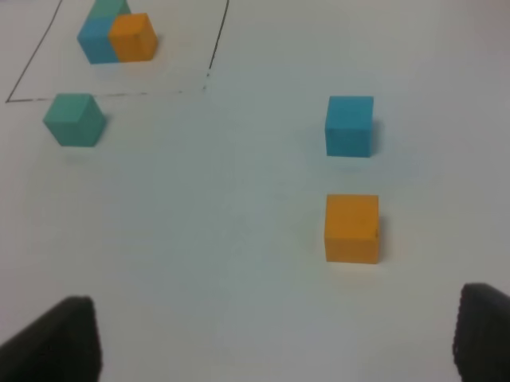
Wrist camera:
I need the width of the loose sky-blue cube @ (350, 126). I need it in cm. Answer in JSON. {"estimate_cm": 3.9}
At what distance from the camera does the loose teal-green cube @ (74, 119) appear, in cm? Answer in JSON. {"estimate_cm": 46.4}
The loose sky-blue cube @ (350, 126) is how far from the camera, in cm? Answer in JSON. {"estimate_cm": 40.7}
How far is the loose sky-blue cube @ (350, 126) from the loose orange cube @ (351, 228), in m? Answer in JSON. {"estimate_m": 0.099}
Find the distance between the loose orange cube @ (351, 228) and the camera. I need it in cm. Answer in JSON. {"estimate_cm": 35.2}
